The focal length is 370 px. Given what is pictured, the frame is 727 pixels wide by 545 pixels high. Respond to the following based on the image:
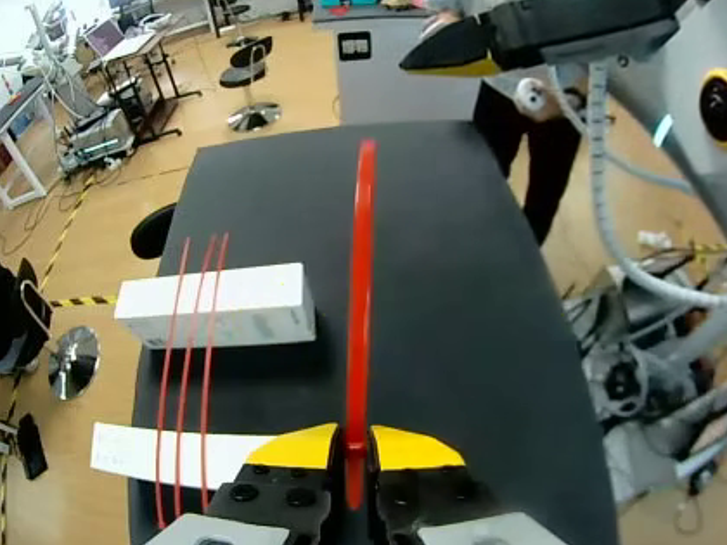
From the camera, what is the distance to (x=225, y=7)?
8.946 feet

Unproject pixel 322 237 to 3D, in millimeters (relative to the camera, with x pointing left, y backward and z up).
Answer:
(70, -629, 60)

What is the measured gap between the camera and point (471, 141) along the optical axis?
784 millimetres

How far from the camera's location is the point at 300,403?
0.47 meters

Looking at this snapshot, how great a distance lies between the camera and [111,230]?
5.854 feet

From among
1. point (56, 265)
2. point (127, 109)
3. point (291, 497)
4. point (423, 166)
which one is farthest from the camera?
point (127, 109)

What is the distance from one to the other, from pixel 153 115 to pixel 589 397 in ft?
10.35

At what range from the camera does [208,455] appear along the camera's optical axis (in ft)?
1.08

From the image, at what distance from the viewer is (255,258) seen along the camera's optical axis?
61.0 centimetres

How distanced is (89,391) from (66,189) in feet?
5.79

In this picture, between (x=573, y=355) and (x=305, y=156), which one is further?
(x=305, y=156)

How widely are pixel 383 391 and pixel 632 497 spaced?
1.04 meters

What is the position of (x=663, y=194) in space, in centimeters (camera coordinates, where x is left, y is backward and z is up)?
(-200.9, -180.3, 51.7)

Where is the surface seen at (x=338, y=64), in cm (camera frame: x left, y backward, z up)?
(12.0, -157.5, 100.8)

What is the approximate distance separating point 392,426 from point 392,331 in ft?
0.46

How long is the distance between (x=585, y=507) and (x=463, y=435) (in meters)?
0.22

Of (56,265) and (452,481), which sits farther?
(56,265)

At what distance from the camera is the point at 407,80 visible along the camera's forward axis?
5.439ft

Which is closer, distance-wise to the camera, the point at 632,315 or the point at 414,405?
the point at 414,405

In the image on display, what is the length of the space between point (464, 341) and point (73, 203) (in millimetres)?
2698

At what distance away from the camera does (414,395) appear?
0.47 m

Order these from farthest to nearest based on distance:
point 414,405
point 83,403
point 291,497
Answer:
point 83,403, point 414,405, point 291,497

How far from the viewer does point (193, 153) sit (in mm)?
2137
